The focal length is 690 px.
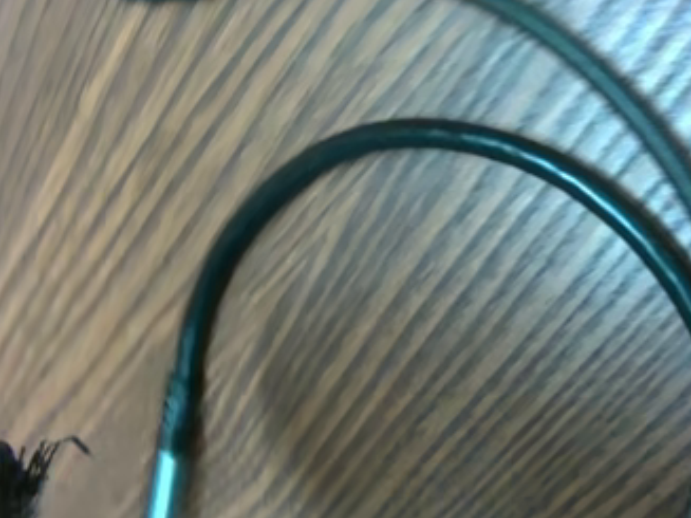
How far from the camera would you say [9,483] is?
8.8 cm

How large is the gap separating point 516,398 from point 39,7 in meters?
0.146

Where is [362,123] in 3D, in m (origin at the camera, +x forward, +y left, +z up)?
(0.122, -0.003, 0.024)

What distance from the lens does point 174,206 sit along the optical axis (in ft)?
0.493

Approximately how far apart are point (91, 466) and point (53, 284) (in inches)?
1.83

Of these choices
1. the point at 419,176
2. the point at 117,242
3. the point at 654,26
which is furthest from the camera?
the point at 117,242

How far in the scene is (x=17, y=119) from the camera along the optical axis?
0.587 feet

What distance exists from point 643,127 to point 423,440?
0.210 ft

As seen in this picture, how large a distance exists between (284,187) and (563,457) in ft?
0.227

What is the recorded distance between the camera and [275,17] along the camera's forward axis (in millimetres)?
131

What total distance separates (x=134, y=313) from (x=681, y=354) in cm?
11.6

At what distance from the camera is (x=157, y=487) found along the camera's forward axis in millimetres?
158

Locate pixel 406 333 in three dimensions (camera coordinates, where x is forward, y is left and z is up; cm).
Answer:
(12.2, -1.1, -1.3)

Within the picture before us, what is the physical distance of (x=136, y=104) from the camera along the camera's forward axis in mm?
154

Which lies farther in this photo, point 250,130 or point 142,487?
point 142,487

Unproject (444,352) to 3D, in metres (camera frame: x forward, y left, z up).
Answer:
(0.118, -0.017, -0.016)

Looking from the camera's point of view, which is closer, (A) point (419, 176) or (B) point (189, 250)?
(A) point (419, 176)

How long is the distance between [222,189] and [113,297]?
1.72 inches

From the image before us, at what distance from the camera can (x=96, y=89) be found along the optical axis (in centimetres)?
16.1

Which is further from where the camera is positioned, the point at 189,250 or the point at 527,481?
the point at 189,250

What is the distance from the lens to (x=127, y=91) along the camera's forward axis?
15.5cm

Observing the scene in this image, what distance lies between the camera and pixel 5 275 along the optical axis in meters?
0.188

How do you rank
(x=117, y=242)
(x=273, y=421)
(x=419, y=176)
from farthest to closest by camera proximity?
(x=117, y=242) > (x=273, y=421) > (x=419, y=176)
